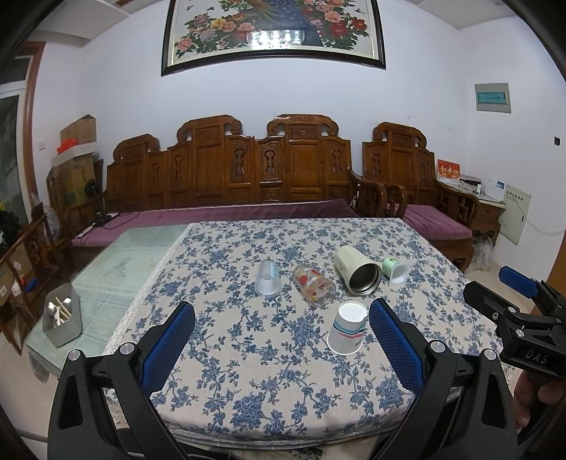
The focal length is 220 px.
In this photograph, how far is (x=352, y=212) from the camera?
4.415 ft

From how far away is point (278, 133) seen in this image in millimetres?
1463

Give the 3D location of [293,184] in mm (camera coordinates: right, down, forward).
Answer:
(77, -403, 1540)

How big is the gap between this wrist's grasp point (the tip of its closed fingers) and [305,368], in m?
0.279

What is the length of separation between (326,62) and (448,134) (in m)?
1.267

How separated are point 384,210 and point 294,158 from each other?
2.587 feet

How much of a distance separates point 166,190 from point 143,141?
1.677ft

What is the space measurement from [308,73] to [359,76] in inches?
16.24

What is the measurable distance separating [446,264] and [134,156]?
7.136 feet

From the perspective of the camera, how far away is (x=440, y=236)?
1.045 m

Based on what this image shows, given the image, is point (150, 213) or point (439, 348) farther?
point (150, 213)

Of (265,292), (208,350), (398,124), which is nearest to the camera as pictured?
(208,350)

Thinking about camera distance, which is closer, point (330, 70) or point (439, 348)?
point (439, 348)

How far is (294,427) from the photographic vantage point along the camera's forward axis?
0.760 feet

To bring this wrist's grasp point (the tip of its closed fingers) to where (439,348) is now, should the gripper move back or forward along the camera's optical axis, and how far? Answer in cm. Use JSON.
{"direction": "back", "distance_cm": 6.9}

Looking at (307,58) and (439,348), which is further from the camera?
(307,58)

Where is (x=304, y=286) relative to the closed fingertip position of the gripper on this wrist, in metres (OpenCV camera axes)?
(0.048, 0.068, 0.346)

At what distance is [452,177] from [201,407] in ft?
7.284

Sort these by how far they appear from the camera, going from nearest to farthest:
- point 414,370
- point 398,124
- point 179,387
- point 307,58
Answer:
point 414,370, point 179,387, point 307,58, point 398,124

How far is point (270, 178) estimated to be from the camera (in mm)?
1527

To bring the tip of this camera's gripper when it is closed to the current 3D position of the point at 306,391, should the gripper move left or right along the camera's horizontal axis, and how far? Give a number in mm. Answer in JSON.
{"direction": "right", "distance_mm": 38}

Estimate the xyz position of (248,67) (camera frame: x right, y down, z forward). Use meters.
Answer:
(-0.263, -1.315, 1.247)

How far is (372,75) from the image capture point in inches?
49.57

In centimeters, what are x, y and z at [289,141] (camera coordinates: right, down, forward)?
(4.6, -72.0, 147.2)

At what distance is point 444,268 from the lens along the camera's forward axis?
1.880 ft

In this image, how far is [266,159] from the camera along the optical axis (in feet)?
4.914

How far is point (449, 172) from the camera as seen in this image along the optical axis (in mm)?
1465
